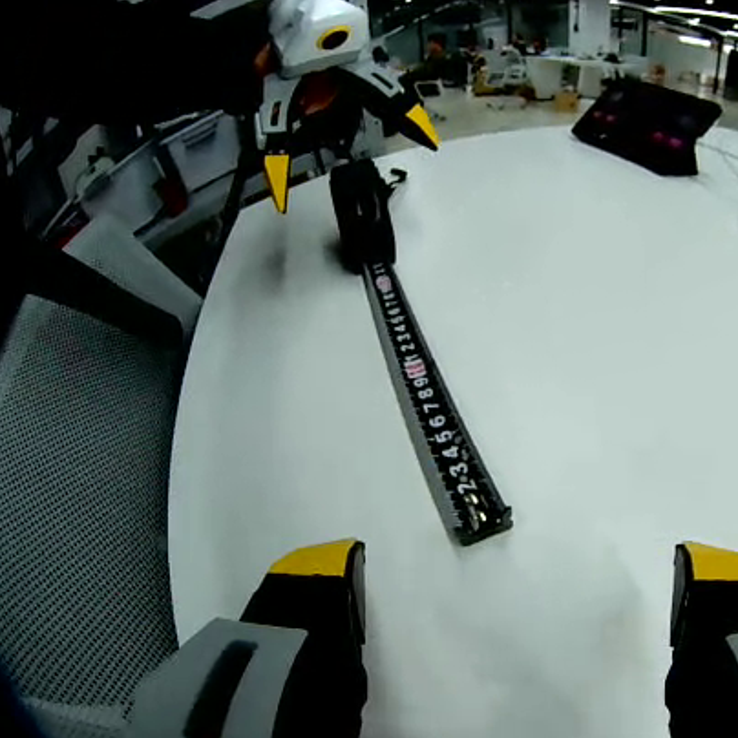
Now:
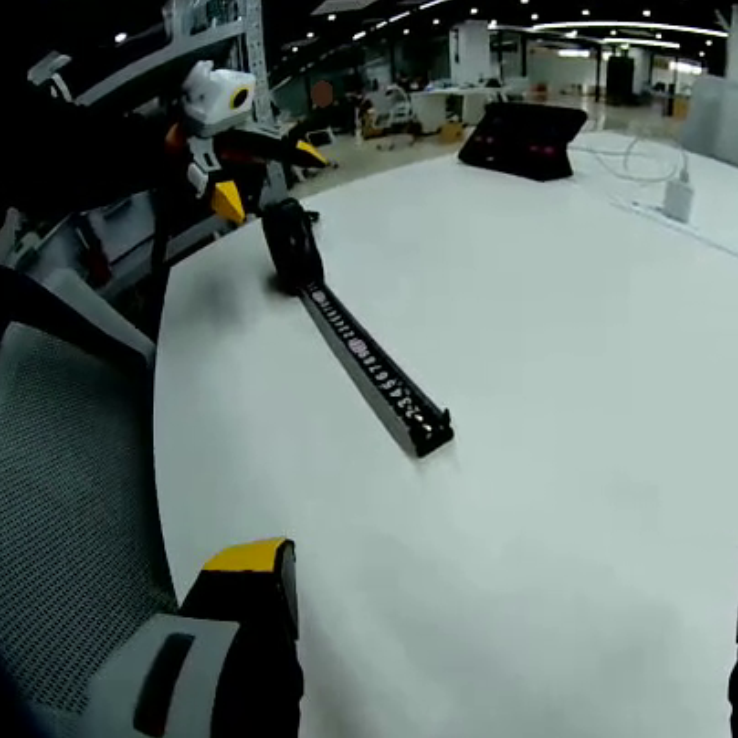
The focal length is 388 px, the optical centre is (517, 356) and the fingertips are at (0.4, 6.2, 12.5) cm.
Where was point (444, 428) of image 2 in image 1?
[501, 521]
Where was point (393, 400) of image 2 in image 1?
[445, 464]
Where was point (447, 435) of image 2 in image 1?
[502, 527]
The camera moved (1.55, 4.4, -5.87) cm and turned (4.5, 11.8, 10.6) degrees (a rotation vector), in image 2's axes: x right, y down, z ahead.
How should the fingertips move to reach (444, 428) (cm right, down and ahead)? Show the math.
Match in image 1: (501, 521)
Lens distortion: small
Without the rotation = (501, 521) rotated by (-4.5, -11.8, -10.6) degrees = (453, 570)
Disparity in y = 570 - 428 = 142 px
Pixels from centre = 570 - 356 = 214 px
Depth = (focal length * move down - pixels from centre * move ahead) / disparity = (388 * 4.4 - 214 * (-5.87)) / 142 = (1707.2 - (-1256.18)) / 142 = 2963.38 / 142 = 20.9 cm
Right of the camera = (x - centre x) * depth / focal length = (444 - 517) * 20.9 / 388 = -3.9 cm
Down from the camera = (y - centre y) * depth / focal length = (428 - 356) * 20.9 / 388 = 3.9 cm
From the fingertips = (right, down, depth) - fingertips = (-3.9, 3.9, 20.9) - (0.4, 6.2, 12.5) = (-4.3, -2.3, 8.4) cm
Would the fingertips close on that exact spot? no
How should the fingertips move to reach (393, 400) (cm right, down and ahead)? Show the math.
Match in image 1: (445, 464)
Lens distortion: small
Without the rotation = (445, 464) rotated by (-4.5, -11.8, -10.6) degrees = (382, 525)
Disparity in y = 525 - 400 = 125 px
Pixels from centre = 525 - 356 = 169 px
Depth = (focal length * move down - pixels from centre * move ahead) / disparity = (388 * 4.4 - 169 * (-5.87)) / 125 = (1707.2 - (-992.03)) / 125 = 2699.23 / 125 = 21.6 cm
Right of the camera ~ -7.2 cm
Down from the camera ~ 2.6 cm
From the fingertips = (right, down, depth) - fingertips = (-7.2, 2.6, 21.6) - (0.4, 6.2, 12.5) = (-7.6, -3.6, 9.1) cm
Would the fingertips close on that exact spot? no
